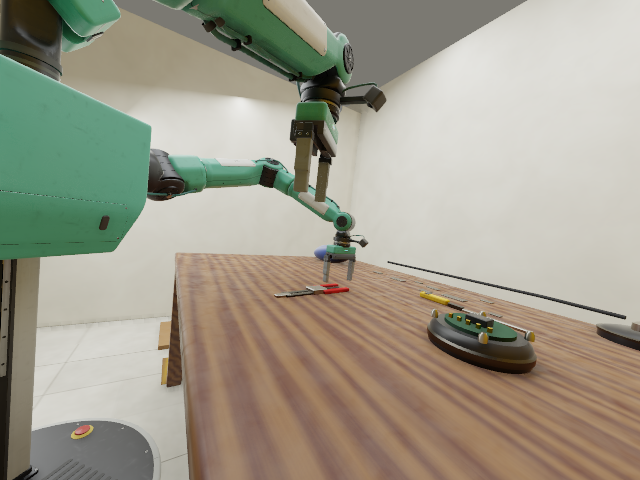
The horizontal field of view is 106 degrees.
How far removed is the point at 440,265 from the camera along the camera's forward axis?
203.5cm

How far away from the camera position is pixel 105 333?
178.8 cm

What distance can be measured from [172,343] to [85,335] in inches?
39.03

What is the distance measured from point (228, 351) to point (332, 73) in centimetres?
47.9

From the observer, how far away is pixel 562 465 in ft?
0.857

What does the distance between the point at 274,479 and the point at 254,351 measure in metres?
0.219

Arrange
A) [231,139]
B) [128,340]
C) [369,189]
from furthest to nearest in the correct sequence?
[369,189] > [231,139] > [128,340]

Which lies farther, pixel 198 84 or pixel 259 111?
pixel 259 111

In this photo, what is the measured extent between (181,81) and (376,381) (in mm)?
2604

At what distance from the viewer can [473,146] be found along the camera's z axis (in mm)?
1869

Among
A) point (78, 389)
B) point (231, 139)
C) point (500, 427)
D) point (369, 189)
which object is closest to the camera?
point (500, 427)

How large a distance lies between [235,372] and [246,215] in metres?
2.219

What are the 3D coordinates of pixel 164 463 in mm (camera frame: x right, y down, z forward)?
(-584, 839, 917)

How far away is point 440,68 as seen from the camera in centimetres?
214.9

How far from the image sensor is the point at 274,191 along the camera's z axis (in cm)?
257.0

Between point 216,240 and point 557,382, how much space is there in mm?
2371

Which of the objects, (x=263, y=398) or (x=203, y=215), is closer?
(x=263, y=398)

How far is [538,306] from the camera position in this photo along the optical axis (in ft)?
4.874

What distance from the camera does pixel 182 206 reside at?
2151 mm

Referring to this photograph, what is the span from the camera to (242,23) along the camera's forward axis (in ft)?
0.761

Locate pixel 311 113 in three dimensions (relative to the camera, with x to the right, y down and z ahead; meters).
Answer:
(-0.012, -0.183, 0.354)

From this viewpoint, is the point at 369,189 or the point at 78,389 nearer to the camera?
the point at 78,389

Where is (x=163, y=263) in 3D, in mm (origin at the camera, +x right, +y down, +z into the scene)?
(-1358, 204, 2121)
